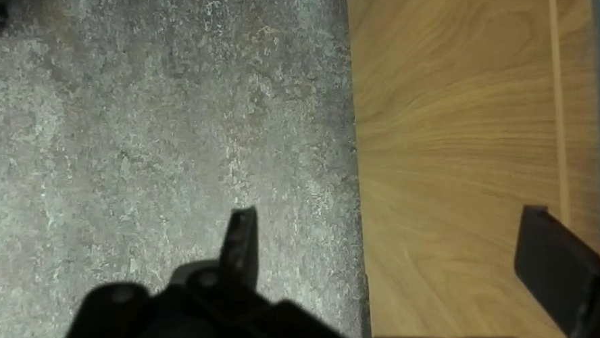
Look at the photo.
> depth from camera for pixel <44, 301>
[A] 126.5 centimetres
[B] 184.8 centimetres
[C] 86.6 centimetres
C
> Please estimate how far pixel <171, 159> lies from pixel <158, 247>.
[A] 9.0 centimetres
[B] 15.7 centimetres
B
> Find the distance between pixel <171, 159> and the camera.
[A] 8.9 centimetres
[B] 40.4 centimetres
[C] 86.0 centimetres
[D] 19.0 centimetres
C
